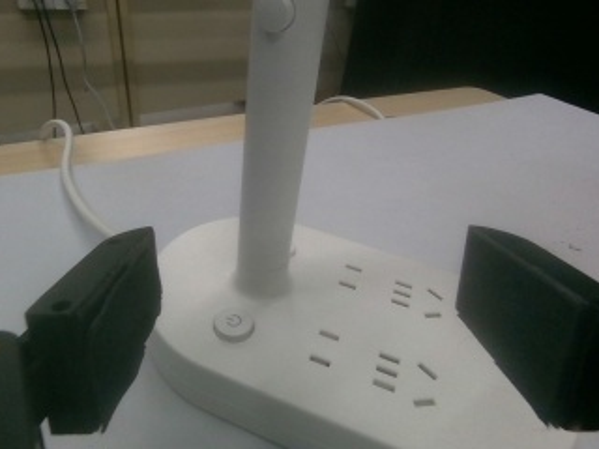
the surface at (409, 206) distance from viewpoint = 305 millimeters
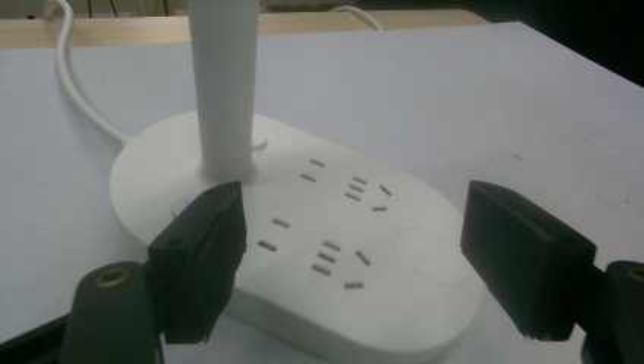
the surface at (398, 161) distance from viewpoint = 235 millimeters
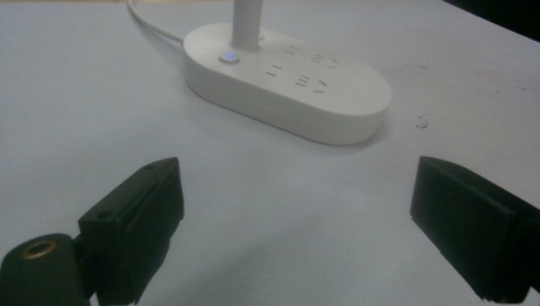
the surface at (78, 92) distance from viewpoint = 208 millimeters
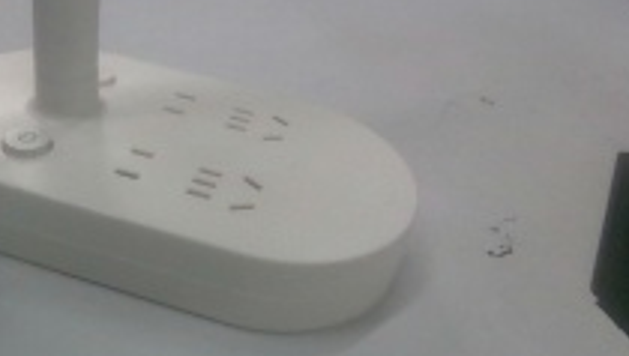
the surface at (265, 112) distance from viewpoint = 251 millimeters
